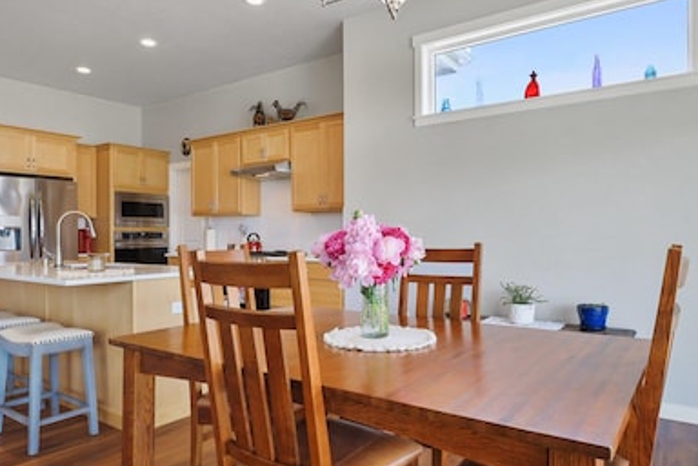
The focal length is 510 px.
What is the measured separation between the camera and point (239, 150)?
5.43 metres

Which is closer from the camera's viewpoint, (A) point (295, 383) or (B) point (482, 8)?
(A) point (295, 383)

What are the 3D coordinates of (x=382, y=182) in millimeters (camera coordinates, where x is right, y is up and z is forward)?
(271, 399, 4064)

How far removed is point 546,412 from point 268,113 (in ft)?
17.2

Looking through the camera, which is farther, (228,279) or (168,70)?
(168,70)

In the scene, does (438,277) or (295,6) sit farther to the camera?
(295,6)

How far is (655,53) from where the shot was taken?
303 centimetres

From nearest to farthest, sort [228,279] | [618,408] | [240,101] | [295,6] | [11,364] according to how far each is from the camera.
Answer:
[618,408]
[228,279]
[11,364]
[295,6]
[240,101]

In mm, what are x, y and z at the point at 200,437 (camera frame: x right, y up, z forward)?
(-626, -865, 2150)

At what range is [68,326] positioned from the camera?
3.16 meters

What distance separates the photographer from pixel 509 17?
3.44 m

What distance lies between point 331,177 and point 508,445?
12.5 feet

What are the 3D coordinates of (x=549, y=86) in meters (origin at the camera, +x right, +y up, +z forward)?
(1.33, 0.97, 3.36)

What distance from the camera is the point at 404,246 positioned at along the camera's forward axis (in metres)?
1.62

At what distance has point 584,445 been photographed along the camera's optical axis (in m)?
0.88

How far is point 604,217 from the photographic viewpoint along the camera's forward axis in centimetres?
310

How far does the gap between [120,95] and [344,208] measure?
396 centimetres

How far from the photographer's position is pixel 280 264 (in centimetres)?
115

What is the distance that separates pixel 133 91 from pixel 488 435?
6.61 meters

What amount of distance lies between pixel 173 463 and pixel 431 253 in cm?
161

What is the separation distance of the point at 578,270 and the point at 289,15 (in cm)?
301

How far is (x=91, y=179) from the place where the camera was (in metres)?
6.26

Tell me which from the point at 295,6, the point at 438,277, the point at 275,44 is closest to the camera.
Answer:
the point at 438,277
